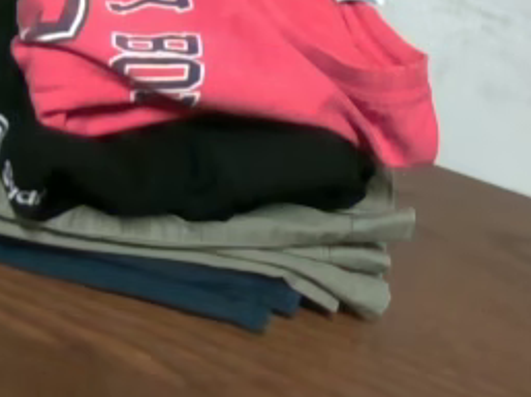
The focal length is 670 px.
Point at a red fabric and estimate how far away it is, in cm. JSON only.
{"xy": [174, 23], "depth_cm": 34.3}
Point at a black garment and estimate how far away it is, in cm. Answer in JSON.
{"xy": [207, 166], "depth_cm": 34.0}
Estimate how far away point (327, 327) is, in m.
0.38
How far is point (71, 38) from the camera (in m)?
0.32
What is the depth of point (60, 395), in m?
0.29
